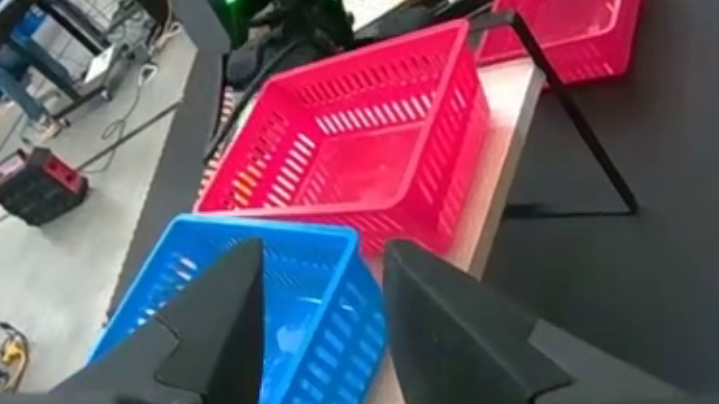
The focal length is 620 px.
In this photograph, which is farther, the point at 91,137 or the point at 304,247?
the point at 91,137

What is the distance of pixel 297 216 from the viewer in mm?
297

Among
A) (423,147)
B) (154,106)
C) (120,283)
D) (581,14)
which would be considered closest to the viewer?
(423,147)

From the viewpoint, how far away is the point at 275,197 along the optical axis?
0.39m

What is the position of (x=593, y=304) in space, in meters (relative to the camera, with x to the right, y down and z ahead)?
(0.142, 0.063, 0.414)

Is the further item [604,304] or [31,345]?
[31,345]

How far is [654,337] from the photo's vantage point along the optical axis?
0.38 meters

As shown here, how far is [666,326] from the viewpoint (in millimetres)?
381

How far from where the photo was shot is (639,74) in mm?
502

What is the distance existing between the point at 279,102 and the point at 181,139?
9.416ft

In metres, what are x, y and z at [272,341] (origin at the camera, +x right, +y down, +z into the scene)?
(-0.049, 0.075, 0.340)

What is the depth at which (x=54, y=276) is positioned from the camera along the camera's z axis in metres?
3.07

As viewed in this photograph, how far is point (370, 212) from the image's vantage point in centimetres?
26.9

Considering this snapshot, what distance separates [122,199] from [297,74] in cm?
298.3

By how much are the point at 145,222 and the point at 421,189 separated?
273.2 cm

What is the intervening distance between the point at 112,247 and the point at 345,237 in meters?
2.87

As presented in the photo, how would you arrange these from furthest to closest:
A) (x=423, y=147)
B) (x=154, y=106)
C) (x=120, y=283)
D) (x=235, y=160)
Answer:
(x=154, y=106) → (x=120, y=283) → (x=235, y=160) → (x=423, y=147)

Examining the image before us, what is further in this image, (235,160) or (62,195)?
(62,195)

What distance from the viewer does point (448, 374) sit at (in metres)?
0.08

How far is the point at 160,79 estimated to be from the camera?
386.7 centimetres

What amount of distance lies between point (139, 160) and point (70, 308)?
36.06 inches

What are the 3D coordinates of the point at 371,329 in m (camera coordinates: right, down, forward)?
(0.004, 0.055, 0.277)

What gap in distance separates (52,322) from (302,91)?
2836 millimetres
